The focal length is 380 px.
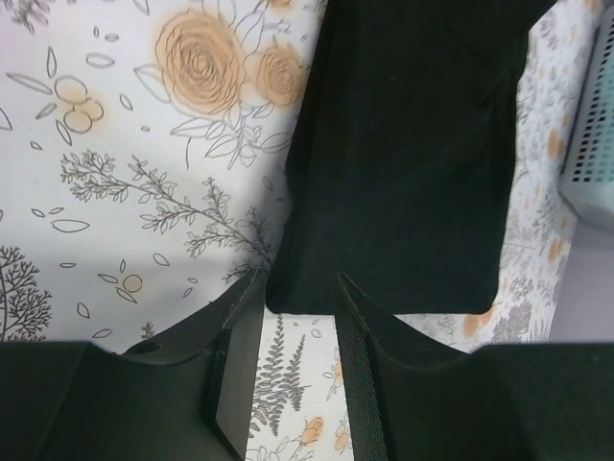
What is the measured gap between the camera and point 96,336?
0.142m

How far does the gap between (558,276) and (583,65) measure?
0.327 m

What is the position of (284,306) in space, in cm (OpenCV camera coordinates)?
(-0.7, 3.5, 18.3)

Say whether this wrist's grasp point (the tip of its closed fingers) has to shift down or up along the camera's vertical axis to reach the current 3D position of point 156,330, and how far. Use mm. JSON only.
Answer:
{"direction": "down", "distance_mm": 23}

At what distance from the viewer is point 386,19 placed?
0.684 ft

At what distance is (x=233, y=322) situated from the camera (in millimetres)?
92

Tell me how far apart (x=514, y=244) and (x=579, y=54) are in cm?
28.5

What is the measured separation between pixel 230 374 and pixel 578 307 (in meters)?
0.778

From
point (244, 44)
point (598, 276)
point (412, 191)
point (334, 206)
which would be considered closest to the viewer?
point (244, 44)

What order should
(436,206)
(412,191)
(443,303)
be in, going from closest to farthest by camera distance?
(412,191)
(436,206)
(443,303)

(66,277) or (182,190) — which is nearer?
(66,277)

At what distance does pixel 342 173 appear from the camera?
19.2cm

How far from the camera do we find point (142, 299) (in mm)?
152

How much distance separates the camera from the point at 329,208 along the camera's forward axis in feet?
0.623

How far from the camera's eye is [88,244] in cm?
13.5

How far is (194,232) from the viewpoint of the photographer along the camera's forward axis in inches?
6.40

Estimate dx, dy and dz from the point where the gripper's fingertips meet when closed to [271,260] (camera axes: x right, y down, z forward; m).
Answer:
(-0.013, -0.004, 0.045)

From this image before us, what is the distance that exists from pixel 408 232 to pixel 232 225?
123 millimetres

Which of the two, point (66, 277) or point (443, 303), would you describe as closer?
point (66, 277)

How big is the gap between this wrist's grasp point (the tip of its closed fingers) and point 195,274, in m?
0.048

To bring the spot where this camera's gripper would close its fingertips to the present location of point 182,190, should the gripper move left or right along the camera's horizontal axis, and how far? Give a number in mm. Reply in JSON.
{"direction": "left", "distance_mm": 47}

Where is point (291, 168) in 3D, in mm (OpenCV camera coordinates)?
(-4, -33, 190)

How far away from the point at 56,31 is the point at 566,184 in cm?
60.6

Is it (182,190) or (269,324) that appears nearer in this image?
(182,190)

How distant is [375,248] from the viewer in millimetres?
225

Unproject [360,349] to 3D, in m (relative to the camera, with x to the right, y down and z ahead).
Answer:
(0.012, 0.023, 0.074)
